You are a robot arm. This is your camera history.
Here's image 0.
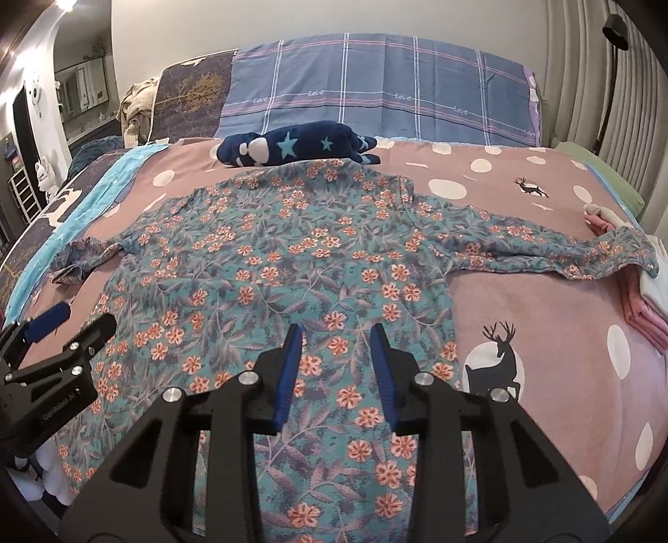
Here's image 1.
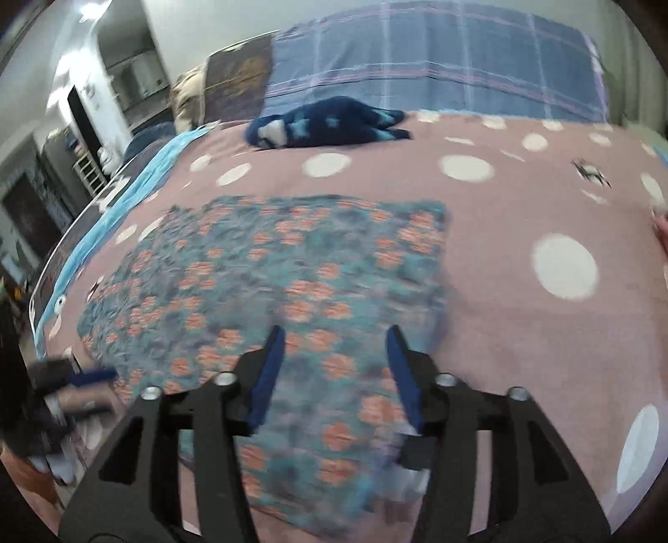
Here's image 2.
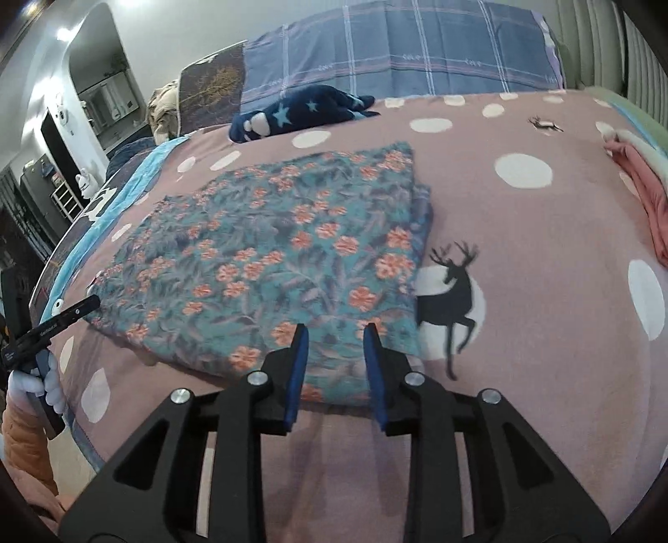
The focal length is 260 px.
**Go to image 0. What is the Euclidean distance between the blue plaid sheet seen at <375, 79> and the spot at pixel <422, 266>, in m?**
0.954

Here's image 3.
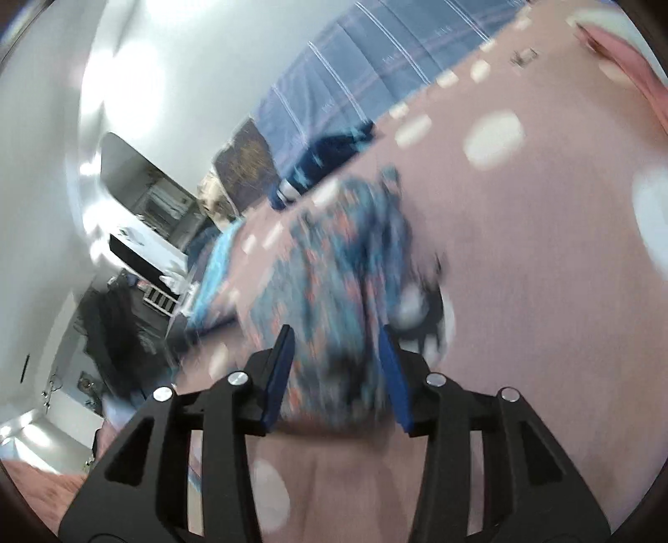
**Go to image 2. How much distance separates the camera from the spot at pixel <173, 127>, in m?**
1.122

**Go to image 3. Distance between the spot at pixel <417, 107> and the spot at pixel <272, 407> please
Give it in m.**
0.792

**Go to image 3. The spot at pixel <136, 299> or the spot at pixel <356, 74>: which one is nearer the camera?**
spot at pixel <356, 74>

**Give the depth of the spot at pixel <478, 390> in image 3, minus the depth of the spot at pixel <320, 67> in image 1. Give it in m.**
-0.712

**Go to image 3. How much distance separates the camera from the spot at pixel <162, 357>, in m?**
0.226

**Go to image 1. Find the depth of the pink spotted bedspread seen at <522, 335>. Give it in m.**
0.141

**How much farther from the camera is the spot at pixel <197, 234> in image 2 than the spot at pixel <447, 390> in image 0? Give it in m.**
0.206

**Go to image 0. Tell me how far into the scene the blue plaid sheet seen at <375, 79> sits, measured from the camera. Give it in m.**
0.832

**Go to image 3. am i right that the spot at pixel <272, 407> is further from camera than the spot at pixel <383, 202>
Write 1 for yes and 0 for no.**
0

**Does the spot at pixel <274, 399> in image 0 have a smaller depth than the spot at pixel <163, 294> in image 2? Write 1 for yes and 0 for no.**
1

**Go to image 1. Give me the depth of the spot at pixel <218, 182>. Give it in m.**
0.437

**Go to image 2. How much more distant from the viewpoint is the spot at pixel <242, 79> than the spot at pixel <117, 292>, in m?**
0.712

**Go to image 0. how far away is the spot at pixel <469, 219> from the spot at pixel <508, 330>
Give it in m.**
0.168

